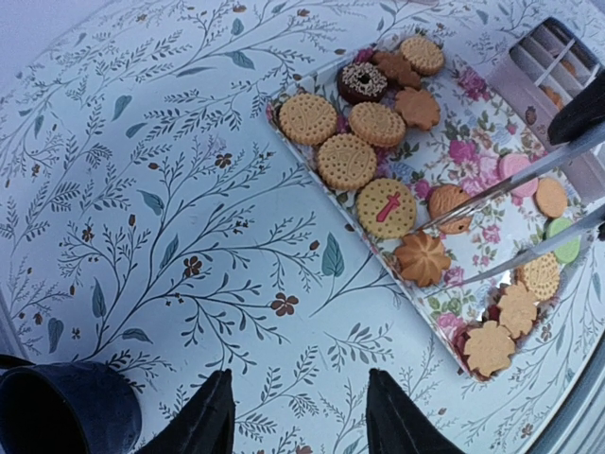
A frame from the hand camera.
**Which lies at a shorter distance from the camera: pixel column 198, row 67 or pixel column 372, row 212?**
pixel column 372, row 212

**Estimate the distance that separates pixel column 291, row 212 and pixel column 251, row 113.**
9.8 cm

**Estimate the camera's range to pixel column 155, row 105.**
27.6 cm

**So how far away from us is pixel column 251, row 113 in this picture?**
27.2 cm

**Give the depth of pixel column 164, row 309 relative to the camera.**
22.7 cm

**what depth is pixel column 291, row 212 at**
24.9 cm

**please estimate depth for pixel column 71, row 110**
27.7 cm

